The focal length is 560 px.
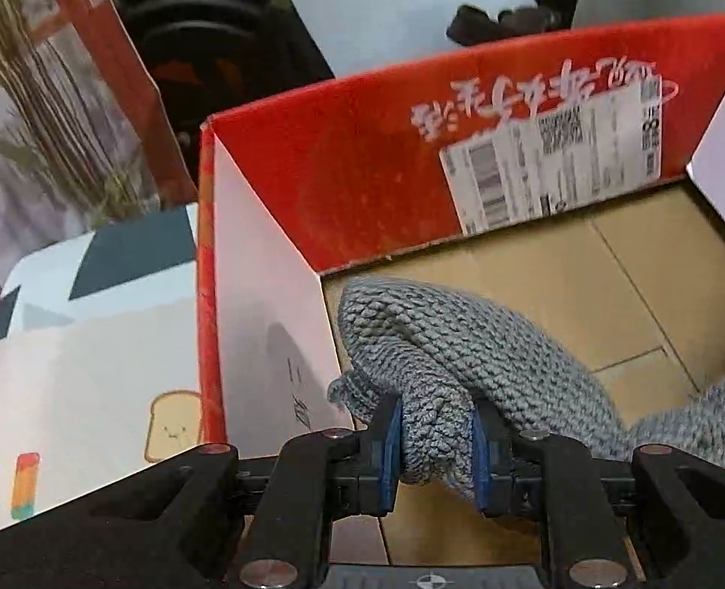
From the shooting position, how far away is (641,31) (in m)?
0.233

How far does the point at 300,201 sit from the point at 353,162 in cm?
3.3

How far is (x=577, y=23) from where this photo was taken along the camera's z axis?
1.016 metres

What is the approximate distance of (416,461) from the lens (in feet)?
0.480

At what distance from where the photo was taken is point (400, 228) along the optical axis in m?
0.304

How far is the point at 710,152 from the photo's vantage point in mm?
284

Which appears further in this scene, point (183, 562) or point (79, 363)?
point (79, 363)

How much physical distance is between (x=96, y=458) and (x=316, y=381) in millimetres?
156

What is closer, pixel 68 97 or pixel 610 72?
pixel 610 72

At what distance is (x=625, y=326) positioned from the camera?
0.274m

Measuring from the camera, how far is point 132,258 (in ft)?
1.290

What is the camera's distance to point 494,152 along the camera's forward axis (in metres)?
0.276

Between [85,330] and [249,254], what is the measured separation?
19.9cm

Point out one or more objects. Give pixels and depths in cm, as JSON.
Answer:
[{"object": "table", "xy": [93, 369], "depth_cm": 33.3}, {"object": "grey knitted cloth", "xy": [519, 369], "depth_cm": 15.1}, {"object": "open red cardboard box", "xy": [370, 159], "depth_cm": 26.7}]

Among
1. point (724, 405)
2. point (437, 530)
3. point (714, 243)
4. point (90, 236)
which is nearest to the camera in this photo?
point (724, 405)

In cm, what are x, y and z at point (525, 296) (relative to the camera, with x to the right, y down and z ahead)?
(8.9, 0.1, 29.8)

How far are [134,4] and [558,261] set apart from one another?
0.700 meters

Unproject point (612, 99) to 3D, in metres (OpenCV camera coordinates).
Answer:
(0.129, -0.103, 0.260)
